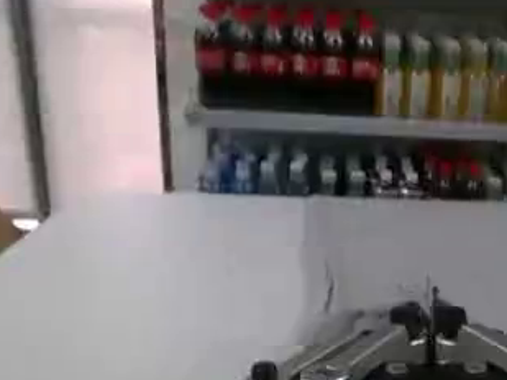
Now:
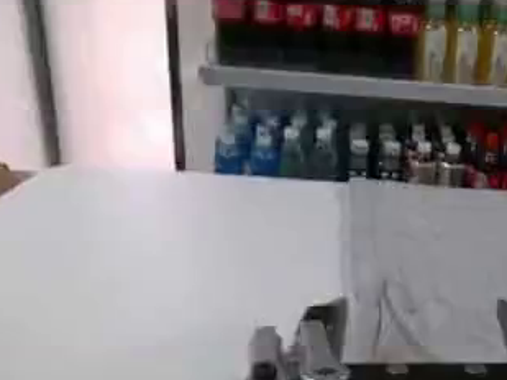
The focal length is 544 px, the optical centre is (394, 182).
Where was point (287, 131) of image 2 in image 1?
[264, 165]
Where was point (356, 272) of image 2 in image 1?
[311, 251]
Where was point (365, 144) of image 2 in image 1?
[333, 175]
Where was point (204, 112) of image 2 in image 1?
[188, 150]
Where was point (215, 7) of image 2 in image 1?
[198, 58]
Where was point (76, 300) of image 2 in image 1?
[124, 269]
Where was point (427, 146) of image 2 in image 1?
[388, 175]
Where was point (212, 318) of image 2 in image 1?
[215, 277]
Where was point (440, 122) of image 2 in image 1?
[401, 153]
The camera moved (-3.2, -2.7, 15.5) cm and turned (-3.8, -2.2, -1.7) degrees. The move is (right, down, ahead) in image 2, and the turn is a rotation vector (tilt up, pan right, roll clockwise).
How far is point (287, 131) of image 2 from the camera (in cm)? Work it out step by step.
Same point in image 1: (264, 165)
Lens distortion: small
Corrected for the turn = (264, 165) rotated by (3.8, 2.2, 1.7) degrees = (286, 126)
Disparity in y = 126 - 131 = -5 px, too small to triangulate
Depth ≈ 118.5 cm
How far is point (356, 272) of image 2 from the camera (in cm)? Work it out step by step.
Same point in image 1: (311, 251)
Lens distortion: small
Corrected for the turn = (311, 251) rotated by (3.8, 2.2, 1.7) degrees = (331, 212)
Disparity in y = 212 - 272 = -60 px
Pixels from centre = 212 - 182 = 30 px
Depth = (focal length * move down - pixels from centre * move ahead) / disparity = (544 * (-2.7) - 30 * 15.5) / (-60) = (-1468.8 - 465) / (-60) = -1933.8 / (-60) = 32.2 cm
